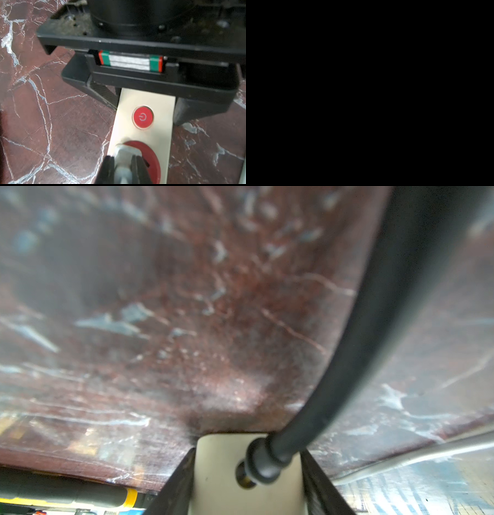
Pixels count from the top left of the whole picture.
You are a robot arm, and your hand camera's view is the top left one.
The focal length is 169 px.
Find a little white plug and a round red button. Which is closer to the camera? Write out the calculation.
Little white plug: at (121, 152), depth ≈ 10.3 cm
Round red button: at (143, 117), depth ≈ 13.3 cm
Compare the depths: 10.3 < 13.3
Closer to the camera: little white plug
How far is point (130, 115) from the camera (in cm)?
13.6
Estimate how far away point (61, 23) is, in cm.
8.7
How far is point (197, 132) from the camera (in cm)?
14.5
